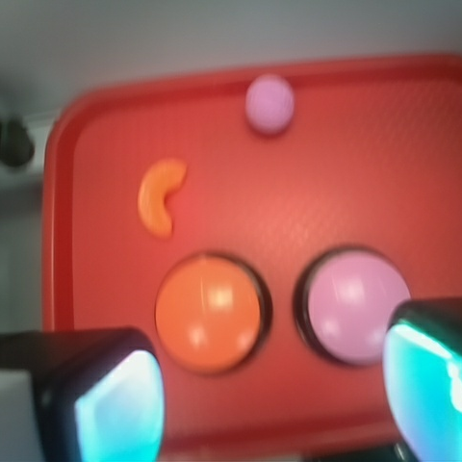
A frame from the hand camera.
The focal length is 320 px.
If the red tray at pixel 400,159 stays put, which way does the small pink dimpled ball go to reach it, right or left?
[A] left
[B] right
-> B
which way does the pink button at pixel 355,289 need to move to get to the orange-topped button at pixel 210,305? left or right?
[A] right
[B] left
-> B
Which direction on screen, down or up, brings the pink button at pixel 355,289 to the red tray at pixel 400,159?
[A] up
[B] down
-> A
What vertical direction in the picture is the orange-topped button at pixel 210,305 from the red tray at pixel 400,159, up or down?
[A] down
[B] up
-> A
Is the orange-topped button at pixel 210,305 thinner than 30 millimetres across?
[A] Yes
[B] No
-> B
